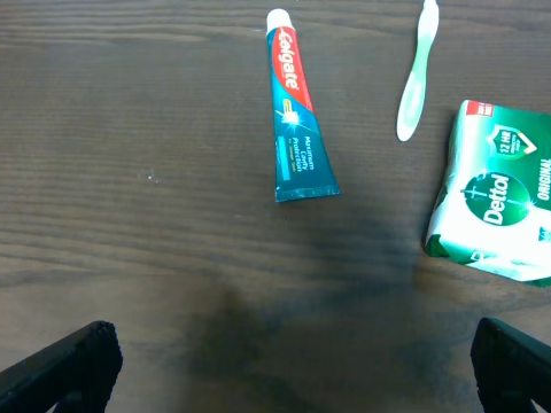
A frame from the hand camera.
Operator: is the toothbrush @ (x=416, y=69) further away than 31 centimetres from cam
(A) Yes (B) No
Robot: (B)
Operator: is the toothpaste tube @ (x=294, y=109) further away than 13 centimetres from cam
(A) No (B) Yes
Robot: (B)
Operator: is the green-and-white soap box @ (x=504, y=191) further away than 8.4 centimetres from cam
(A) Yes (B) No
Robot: (A)
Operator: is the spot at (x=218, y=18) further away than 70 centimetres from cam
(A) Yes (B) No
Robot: (B)
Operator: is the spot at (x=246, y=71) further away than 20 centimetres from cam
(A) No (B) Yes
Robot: (B)
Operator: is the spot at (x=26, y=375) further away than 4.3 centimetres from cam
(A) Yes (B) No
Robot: (A)
